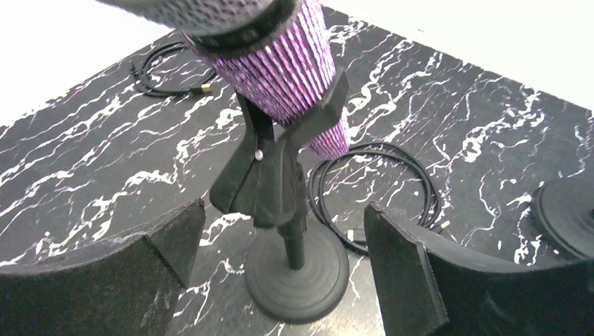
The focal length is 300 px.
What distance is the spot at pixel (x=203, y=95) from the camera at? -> approx. 483 millimeters
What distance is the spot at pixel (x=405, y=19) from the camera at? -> approx. 564 millimeters
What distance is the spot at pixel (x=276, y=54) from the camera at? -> approx. 79 millimeters
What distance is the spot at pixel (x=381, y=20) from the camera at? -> approx. 587 millimeters
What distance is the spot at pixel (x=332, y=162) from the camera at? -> approx. 396 millimeters
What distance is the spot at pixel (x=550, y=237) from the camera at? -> approx. 328 millimeters
